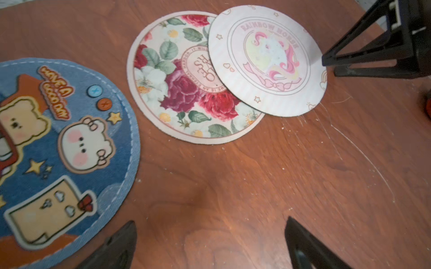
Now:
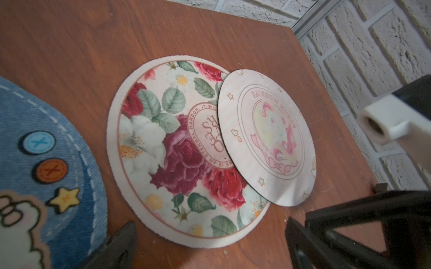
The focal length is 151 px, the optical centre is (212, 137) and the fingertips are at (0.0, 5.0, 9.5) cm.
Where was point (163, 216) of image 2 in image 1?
[172, 125]
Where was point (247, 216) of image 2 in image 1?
[241, 124]
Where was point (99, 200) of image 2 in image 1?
[132, 118]
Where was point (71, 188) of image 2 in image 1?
[116, 112]
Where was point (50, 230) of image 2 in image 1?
[111, 132]
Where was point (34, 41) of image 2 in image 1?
[78, 37]
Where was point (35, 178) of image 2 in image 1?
[98, 108]
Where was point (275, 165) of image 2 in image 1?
[273, 85]
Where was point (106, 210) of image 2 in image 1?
[136, 122]
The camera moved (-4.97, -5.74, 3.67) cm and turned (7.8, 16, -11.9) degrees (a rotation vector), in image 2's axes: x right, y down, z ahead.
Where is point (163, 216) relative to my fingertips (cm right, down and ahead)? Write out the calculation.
Match in image 1: (172, 125)
Lens distortion: small
With the camera's turn undone = (172, 125) rotated by (-7.8, -16, 11.9) degrees = (124, 132)
Parallax in y = 132 − 216 = -84 px
Pixels from centre = 132 − 137 = -5 px
Depth = (focal length × move down − pixels from centre × move ahead) / parallax = (151 × (-5.74) − (-5) × 3.67) / (-84) = (-866.74 − (-18.35)) / (-84) = -848.39 / (-84) = 10.1 cm
Right of the camera ≈ -3.2 cm
Down from the camera ≈ 5.0 cm
Offset = (right, down, depth) − fingertips = (-3.2, 5.0, 10.1) − (0.0, 5.0, 9.5) = (-3.2, 0.0, 0.6) cm
Between the fingers? maybe
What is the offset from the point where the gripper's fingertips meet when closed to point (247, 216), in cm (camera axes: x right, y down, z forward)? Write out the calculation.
Match in image 1: (241, 124)
Lens distortion: small, but non-square pixels can throw off triangulation
Depth by eye ≈ 14.3 cm
Right of the camera ≈ 3.3 cm
Down from the camera ≈ 7.0 cm
Offset = (right, down, depth) − fingertips = (3.3, 7.0, 14.3) − (0.0, 5.0, 9.5) = (3.3, 2.0, 4.8) cm
Between the fingers? no
